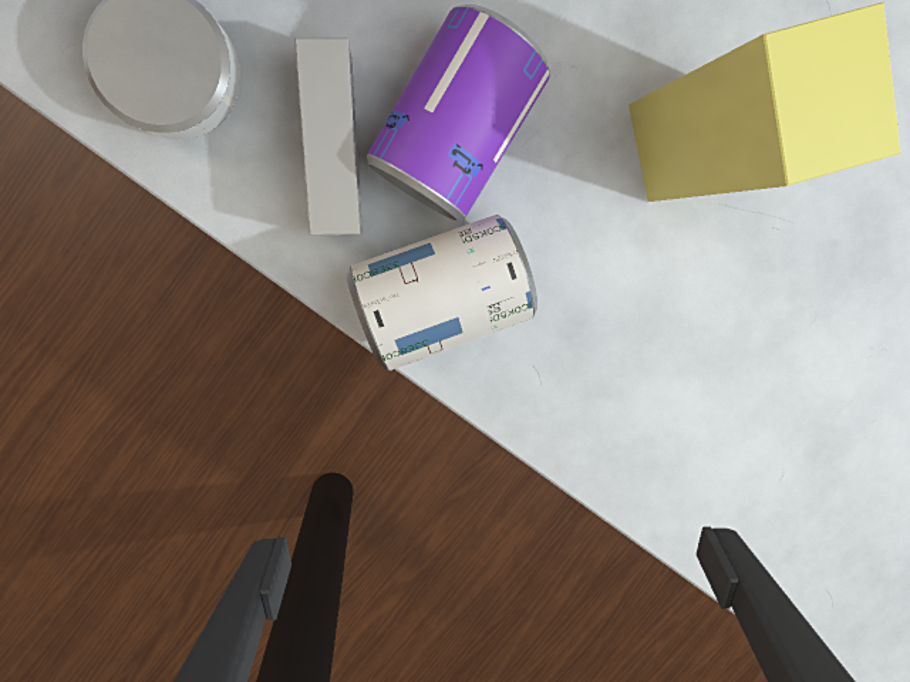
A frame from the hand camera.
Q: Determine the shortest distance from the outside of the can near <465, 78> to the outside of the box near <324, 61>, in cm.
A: 0.7
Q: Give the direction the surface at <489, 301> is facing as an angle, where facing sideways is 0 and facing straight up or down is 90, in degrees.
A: 73
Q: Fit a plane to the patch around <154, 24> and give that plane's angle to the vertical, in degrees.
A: 90
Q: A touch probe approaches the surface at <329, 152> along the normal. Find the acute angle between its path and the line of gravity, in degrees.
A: 0
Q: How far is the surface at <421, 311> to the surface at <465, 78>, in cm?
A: 13.7
